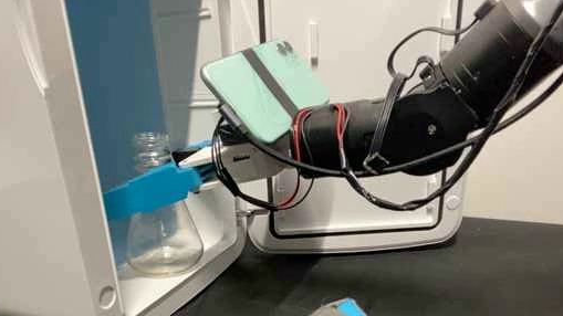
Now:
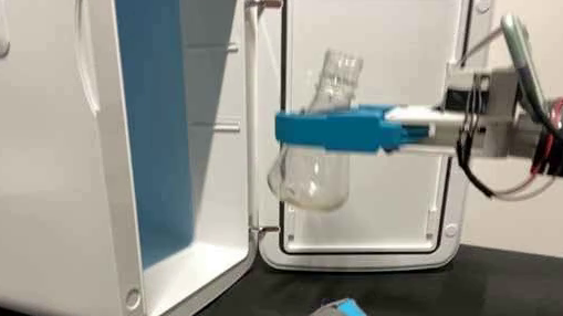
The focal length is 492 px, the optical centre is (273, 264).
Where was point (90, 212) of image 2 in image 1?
[49, 204]
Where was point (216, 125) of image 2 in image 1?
[193, 102]
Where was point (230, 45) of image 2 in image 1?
[202, 11]
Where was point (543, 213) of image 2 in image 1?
[551, 179]
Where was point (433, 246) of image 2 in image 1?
[434, 221]
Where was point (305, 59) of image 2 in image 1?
[286, 22]
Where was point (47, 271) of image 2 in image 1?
[11, 271]
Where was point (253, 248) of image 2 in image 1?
[242, 233]
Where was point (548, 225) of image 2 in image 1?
[556, 192]
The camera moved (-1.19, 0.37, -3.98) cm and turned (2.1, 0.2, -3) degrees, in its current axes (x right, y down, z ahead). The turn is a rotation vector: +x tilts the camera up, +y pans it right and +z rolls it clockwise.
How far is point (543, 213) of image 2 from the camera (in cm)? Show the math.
Match in image 1: (551, 179)
Lens distortion: too large to triangulate
Depth ≈ 68.3 cm
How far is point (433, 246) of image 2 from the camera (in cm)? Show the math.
Match in image 1: (434, 221)
Lens distortion: small
With the camera's turn undone = (434, 221) rotated by (-2.1, -0.2, 3) degrees = (433, 248)
Disparity in y = 248 − 246 = 2 px, too small to triangulate
Depth ≈ 63.1 cm
